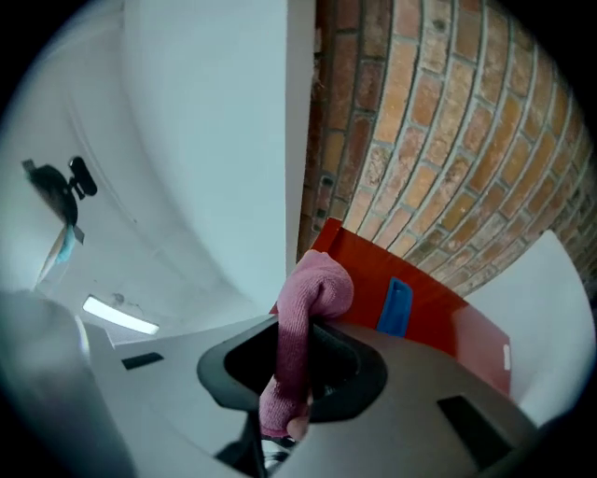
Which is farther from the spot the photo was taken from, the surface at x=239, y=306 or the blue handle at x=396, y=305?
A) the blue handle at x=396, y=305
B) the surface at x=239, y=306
B
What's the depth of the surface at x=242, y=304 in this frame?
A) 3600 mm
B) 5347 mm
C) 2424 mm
C
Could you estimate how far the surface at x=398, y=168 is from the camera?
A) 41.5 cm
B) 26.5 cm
B
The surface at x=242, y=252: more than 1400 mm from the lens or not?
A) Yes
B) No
B
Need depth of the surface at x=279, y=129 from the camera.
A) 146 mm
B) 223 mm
B
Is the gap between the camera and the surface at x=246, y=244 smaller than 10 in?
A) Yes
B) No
B
